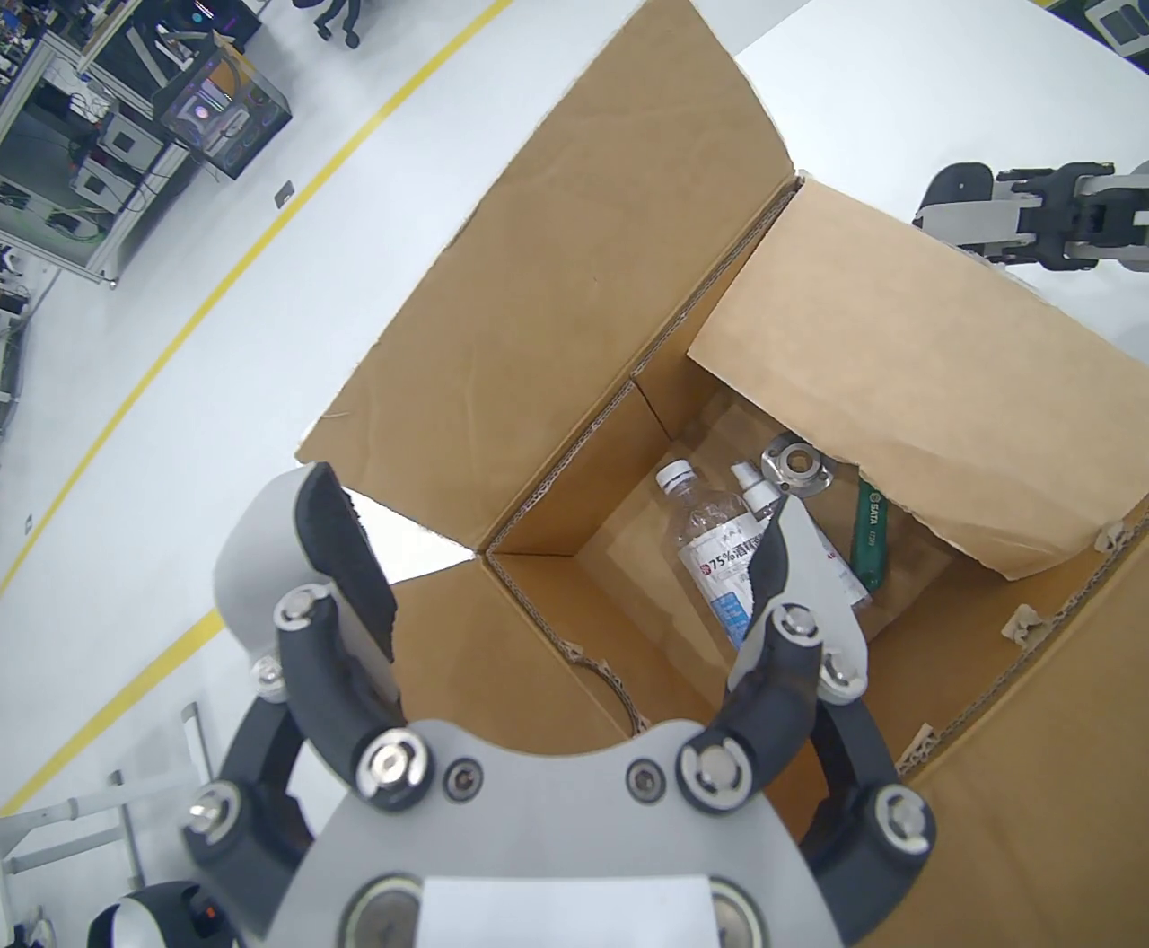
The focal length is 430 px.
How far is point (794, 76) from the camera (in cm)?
41.9
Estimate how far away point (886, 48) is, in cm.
38.4
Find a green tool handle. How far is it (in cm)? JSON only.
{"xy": [867, 551], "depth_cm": 30.6}
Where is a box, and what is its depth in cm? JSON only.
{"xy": [648, 294], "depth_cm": 24.2}
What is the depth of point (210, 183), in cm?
227.4
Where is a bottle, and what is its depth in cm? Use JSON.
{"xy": [715, 534], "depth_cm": 31.3}
